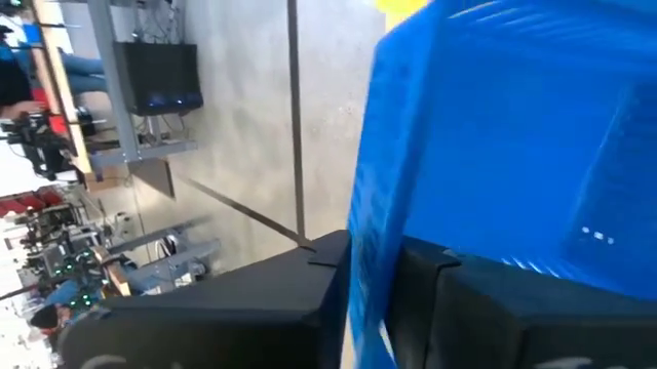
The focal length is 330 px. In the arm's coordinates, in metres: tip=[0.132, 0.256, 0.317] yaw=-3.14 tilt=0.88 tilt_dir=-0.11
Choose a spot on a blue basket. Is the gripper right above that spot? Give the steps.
Blue basket: pixel (507, 168)
Where the gripper would land: (487, 197)
Error right in the picture ≈ 0.004 m
Error up in the picture ≈ 0.014 m
Picture right, in the arm's axes = (cos(yaw), sin(yaw)) = (cos(-3.14), sin(-3.14)) = (-1.000, -0.002)
Picture up, in the arm's axes = (-sin(yaw), cos(yaw)) = (0.002, -1.000)
Move = error right × picture right + error up × picture up = 0.004 × (-1.000, -0.002) + 0.014 × (0.002, -1.000) = (-0.004, -0.014) m
New position = tip + move = (0.132, 0.256) + (-0.004, -0.014) = (0.128, 0.242) m
Distance to move = √((-0.004)² + (-0.014)²) = 0.015 m
Lined up (within 0.02 m)? 0.015 < 0.02, so yes
